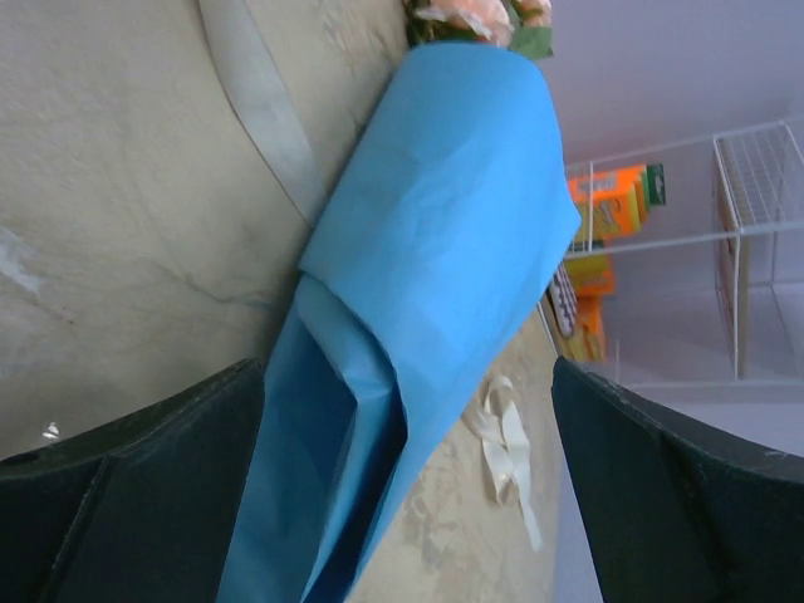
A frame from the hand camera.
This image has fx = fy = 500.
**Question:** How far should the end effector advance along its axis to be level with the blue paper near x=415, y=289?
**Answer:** 4.8 cm

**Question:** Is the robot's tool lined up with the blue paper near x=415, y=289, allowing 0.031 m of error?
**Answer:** Yep

